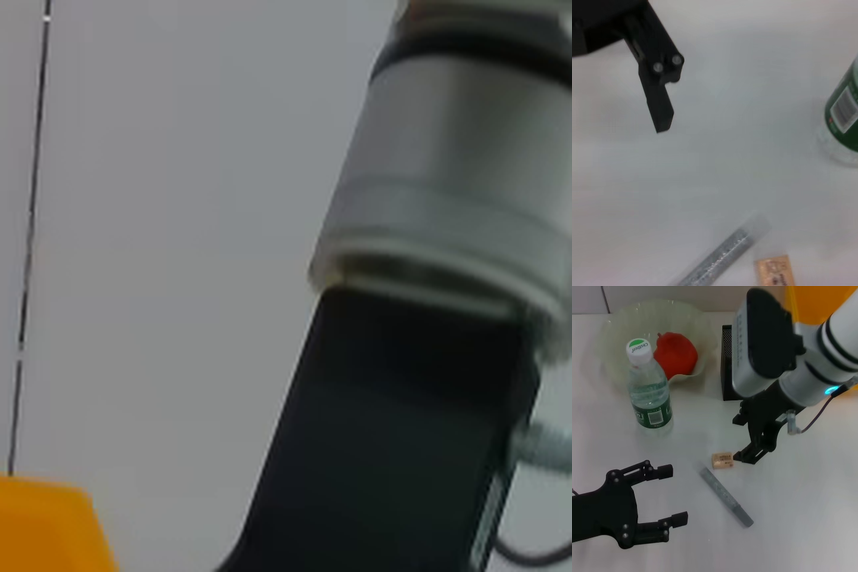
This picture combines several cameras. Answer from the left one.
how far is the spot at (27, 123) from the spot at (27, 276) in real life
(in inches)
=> 3.4
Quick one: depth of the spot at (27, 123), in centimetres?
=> 92.0
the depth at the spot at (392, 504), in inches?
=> 11.2
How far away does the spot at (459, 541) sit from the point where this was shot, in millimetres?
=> 280
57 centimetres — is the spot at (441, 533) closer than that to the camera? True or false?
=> True
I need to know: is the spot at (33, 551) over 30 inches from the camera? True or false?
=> False
